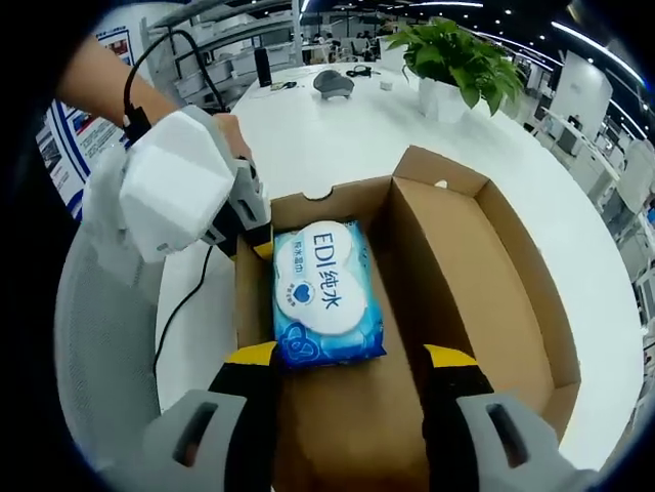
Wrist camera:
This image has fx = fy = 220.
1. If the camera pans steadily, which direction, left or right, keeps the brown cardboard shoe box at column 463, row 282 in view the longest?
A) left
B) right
B
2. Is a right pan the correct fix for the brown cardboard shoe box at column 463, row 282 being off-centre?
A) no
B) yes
B
